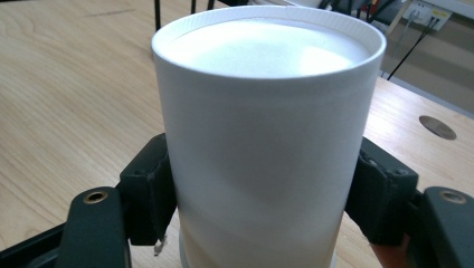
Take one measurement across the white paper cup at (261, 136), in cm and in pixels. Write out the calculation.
Physical size ≈ 4.9 cm
Endpoints: (167, 136), (361, 136)
Size in the image = 361 - 167 = 194 px
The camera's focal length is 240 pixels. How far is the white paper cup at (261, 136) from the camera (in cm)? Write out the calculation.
Distance = focal length × physical size / size in the image = 240 × 4.9 / 194 = 6.1 cm
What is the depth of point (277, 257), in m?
0.07
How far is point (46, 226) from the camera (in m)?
0.14
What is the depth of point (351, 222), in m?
0.19
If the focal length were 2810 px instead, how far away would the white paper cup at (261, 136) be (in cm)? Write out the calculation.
Distance = focal length × physical size / size in the image = 2810 × 4.9 / 194 = 71.0 cm
